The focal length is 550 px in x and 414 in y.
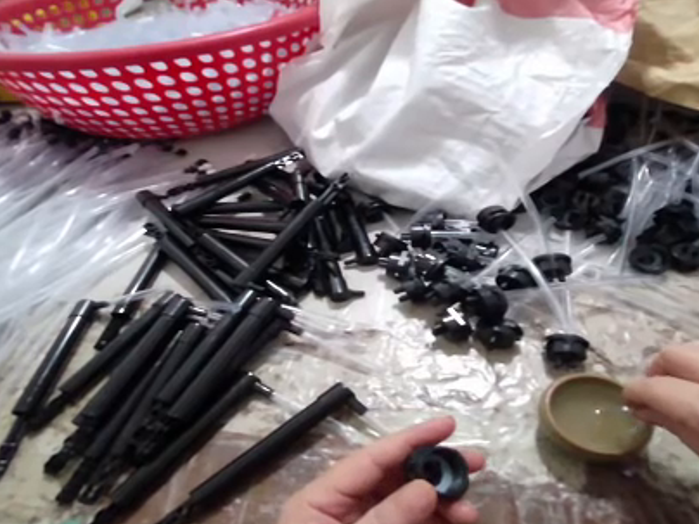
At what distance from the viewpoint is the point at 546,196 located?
18.64 inches

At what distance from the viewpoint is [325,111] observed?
51.4 centimetres

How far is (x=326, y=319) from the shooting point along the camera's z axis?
40.8 cm

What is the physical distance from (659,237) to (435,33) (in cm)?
27.7

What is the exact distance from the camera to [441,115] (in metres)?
0.425

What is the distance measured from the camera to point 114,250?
49.4 cm

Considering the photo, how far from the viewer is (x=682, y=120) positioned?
1.690ft

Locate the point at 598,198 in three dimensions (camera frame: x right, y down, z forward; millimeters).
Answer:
(219, -74, 466)

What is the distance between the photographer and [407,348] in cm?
38.2

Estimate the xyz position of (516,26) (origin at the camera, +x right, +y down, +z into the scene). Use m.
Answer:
(0.143, -0.267, 0.441)

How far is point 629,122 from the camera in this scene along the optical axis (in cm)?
55.3

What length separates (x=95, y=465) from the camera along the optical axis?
1.100 ft

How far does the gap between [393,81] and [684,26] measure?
0.955 feet

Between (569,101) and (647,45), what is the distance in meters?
0.169

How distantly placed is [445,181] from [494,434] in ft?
0.813

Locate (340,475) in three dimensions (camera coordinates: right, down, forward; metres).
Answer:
(-0.003, 0.130, 0.268)
